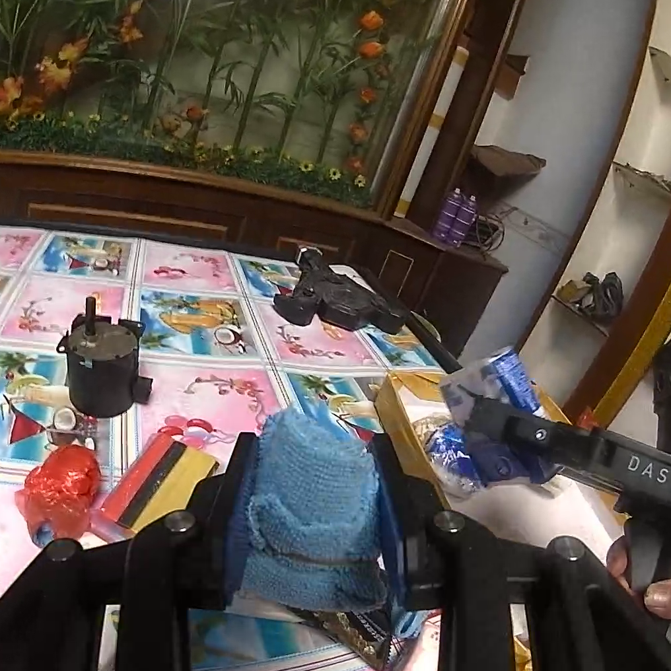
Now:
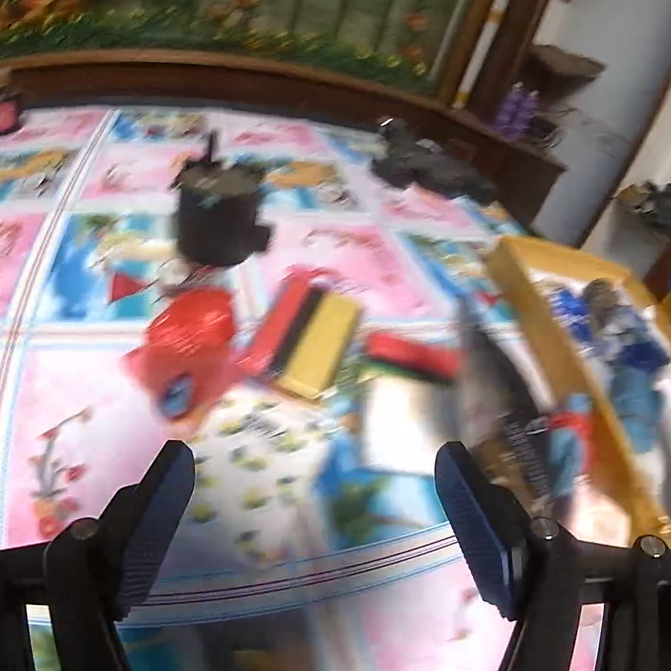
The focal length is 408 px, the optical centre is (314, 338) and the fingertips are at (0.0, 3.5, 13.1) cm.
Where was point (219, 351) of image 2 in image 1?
[78, 502]
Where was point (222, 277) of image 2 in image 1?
[104, 426]
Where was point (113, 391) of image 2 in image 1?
[5, 521]
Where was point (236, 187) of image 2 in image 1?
[116, 346]
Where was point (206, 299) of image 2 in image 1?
[74, 456]
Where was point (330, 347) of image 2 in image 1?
[177, 502]
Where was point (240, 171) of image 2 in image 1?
[124, 328]
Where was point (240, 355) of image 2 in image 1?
[100, 504]
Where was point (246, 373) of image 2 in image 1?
[106, 519]
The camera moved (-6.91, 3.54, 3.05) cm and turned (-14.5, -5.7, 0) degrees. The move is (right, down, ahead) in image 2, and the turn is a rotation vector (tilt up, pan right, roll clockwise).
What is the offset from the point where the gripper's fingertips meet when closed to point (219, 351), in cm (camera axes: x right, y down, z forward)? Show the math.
In image 1: (78, 502)
Lens distortion: too large to triangulate
Estimated depth ~ 18.5 cm
Right of the camera = (x - centre x) * depth / focal length = (219 - 314) * 18.5 / 408 = -4.3 cm
Down from the camera = (y - centre y) * depth / focal length = (351 - 338) * 18.5 / 408 = 0.6 cm
Offset = (right, down, depth) - fingertips = (-4.3, 0.6, 18.5) - (0.0, 3.5, 13.1) = (-4.3, -2.9, 5.4) cm
Is that point where the fingertips would close? no
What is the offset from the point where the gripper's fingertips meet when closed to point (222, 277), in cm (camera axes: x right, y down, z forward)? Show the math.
In image 1: (104, 426)
Lens distortion: too large to triangulate
Estimated depth ~ 27.0 cm
Right of the camera = (x - centre x) * depth / focal length = (222 - 314) * 27.0 / 408 = -6.1 cm
Down from the camera = (y - centre y) * depth / focal length = (277 - 338) * 27.0 / 408 = -4.0 cm
Offset = (right, down, depth) - fingertips = (-6.1, -4.0, 27.0) - (0.0, 3.5, 13.1) = (-6.1, -7.5, 13.9) cm
Is that point where the fingertips would close? no
